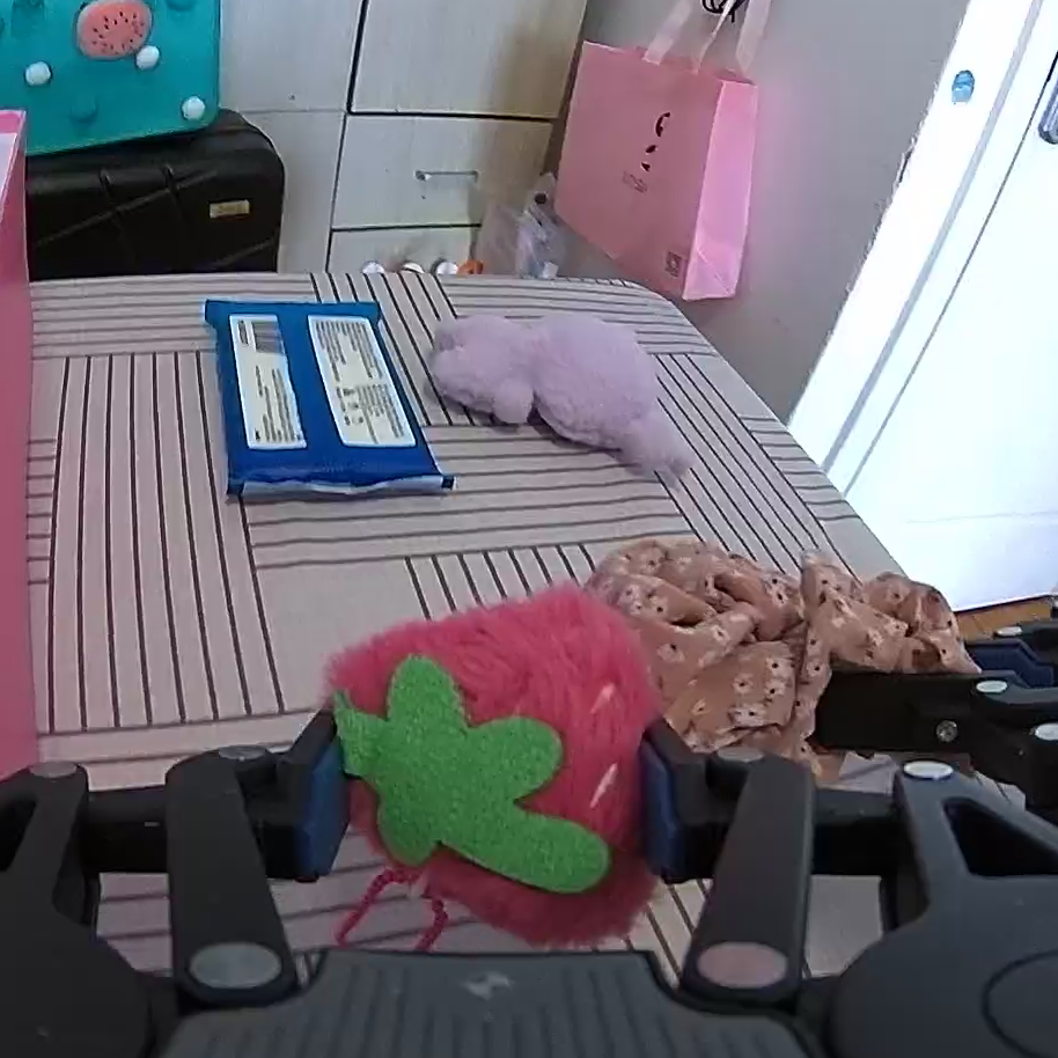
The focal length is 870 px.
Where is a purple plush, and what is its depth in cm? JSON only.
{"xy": [583, 377], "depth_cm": 37.3}
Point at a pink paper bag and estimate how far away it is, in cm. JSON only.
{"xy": [654, 174], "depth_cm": 95.4}
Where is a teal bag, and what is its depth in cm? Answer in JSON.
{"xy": [102, 49], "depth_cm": 73.3}
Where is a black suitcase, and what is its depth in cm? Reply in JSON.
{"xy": [198, 200], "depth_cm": 88.0}
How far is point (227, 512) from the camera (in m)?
0.31
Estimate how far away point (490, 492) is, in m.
0.35
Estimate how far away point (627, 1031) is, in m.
0.05
